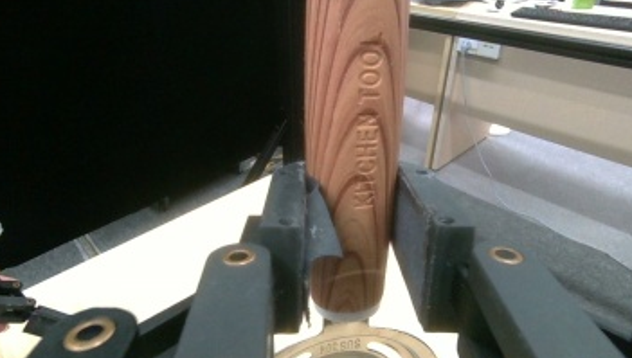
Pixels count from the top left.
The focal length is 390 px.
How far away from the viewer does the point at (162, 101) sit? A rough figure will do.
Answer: About 1.3 m.
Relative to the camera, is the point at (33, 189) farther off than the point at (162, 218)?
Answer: No.
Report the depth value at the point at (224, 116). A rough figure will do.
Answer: About 1.5 m.
